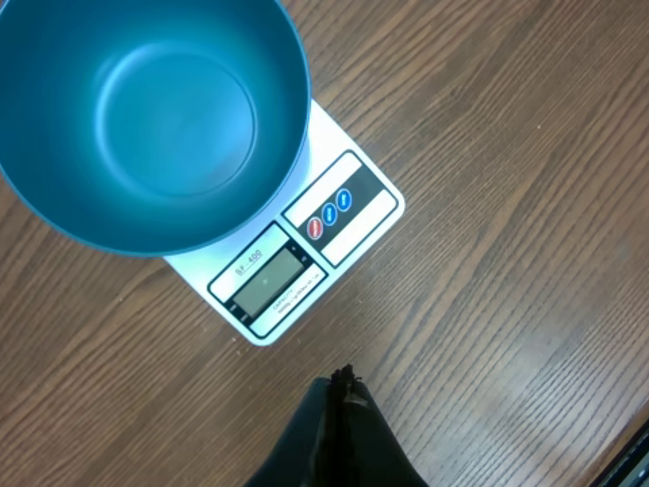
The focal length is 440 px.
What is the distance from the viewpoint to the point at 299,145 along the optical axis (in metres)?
0.231

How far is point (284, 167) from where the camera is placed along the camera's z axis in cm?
24.6

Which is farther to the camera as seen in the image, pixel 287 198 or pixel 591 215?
pixel 591 215

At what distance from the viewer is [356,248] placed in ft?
1.045

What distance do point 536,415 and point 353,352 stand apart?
0.153 meters

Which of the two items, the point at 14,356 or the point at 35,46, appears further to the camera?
the point at 14,356

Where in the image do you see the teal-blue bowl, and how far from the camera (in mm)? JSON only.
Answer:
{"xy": [145, 115], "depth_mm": 292}

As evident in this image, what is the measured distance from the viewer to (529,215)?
1.104 ft

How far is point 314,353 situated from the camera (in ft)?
1.085

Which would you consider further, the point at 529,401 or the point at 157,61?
the point at 529,401

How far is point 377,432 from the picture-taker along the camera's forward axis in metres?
0.068

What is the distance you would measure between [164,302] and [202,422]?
0.093m

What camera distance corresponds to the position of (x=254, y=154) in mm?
295

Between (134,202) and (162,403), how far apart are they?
151 mm

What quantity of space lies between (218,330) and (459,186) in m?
0.212

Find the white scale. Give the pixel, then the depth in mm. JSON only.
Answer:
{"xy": [363, 203], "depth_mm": 316}

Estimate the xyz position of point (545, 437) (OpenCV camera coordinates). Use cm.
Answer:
(17.4, 15.3, 33.5)

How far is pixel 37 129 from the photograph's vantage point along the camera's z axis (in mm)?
252

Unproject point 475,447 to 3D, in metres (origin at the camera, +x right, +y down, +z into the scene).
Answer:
(0.117, 0.158, 0.334)
